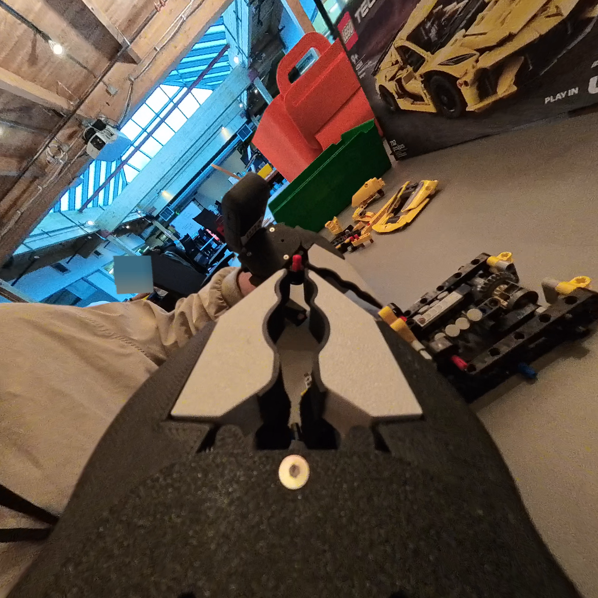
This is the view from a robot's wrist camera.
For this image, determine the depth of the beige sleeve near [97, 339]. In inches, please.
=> 14.4 in
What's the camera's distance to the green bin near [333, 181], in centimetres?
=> 53.7 cm
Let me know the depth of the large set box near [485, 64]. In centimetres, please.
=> 30.5 cm
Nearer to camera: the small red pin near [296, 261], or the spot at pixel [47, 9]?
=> the small red pin near [296, 261]
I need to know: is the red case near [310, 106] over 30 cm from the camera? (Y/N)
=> Y
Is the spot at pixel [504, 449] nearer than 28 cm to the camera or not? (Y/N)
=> Y
